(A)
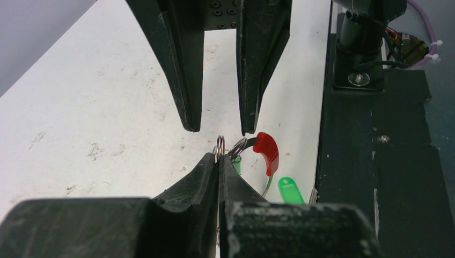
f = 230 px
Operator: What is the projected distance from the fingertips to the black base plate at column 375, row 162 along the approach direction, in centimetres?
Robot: ~7.4 centimeters
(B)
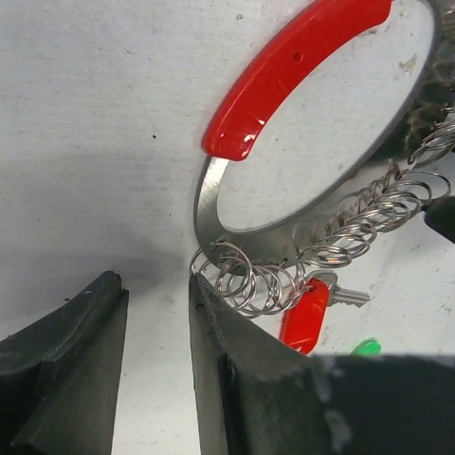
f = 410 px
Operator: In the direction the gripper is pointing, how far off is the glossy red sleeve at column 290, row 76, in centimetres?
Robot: ~4.4 centimeters
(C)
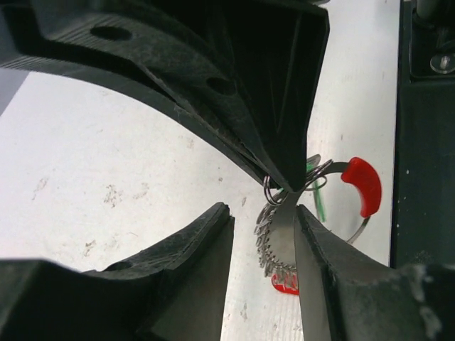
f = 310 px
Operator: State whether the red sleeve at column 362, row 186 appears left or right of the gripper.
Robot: Right
